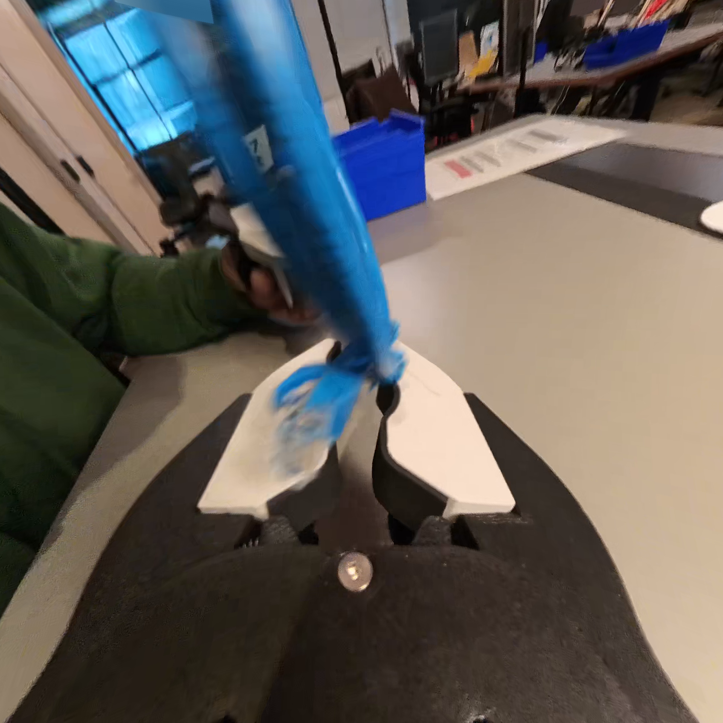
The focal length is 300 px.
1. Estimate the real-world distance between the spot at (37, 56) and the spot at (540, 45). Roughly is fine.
about 440 centimetres
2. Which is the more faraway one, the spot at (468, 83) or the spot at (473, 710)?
the spot at (468, 83)
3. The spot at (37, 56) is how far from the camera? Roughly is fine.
about 255 centimetres
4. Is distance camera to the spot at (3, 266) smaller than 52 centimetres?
yep
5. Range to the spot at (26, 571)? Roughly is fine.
about 22 centimetres
